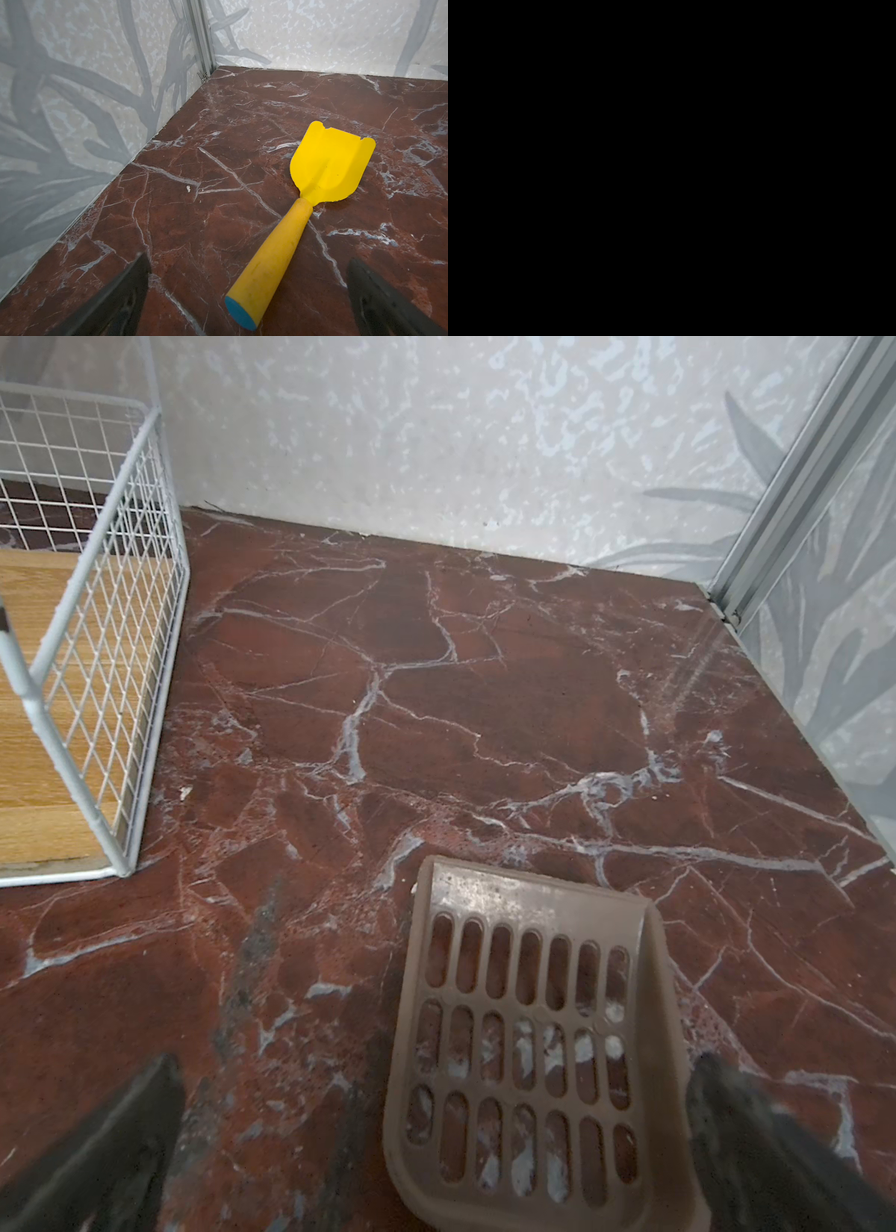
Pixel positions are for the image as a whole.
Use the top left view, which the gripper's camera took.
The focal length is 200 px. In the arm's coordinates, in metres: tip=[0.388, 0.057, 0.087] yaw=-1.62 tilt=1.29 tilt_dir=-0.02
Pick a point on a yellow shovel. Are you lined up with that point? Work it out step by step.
Yellow shovel: pixel (331, 161)
Going straight down, the gripper lands at: (252, 300)
Gap right in the picture ~ 0.086 m
Gap up in the picture ~ 0.117 m
Picture right, in the arm's axes = (cos(yaw), sin(yaw)) = (cos(-1.62), sin(-1.62)) = (-0.049, -0.999)
Picture up, in the arm's axes = (-sin(yaw), cos(yaw)) = (0.999, -0.049)
Move = gap right * picture right + gap up * picture up = 0.086 * (-0.049, -0.999) + 0.117 * (0.999, -0.049) = (0.113, -0.092) m
Target = tip + move = (0.388, 0.057) + (0.113, -0.092) = (0.501, -0.035) m
Distance to move = sqrt(0.113**2 + (-0.092)**2) = 0.146 m
Lined up (within 0.02 m)? 0.146 >= 0.02, so no
